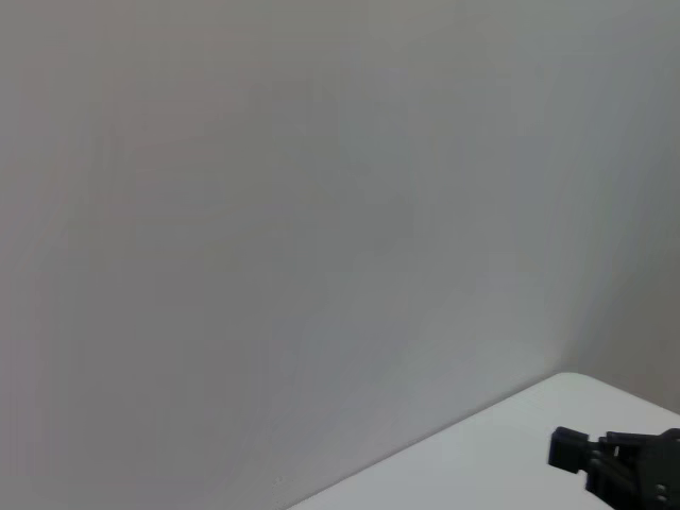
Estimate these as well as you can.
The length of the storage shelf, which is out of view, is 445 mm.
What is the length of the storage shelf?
The storage shelf is 445 mm long.
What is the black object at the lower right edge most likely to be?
Part of the gripper
Which lies at a shorter distance from the camera: pixel 252,37 or the plain grey wall near 319,213?
Pixel 252,37 is nearer the lens.
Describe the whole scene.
Plain grey walls fill most of the view, with a white surface with a rounded corner in front of them. A black mechanical part, probably the gripper, reaches in at the lower right. No loose objects can be seen on the visible part of the surface.
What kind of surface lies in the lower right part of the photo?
It is a smooth, plain white flat surface with a rounded corner, like a tabletop.
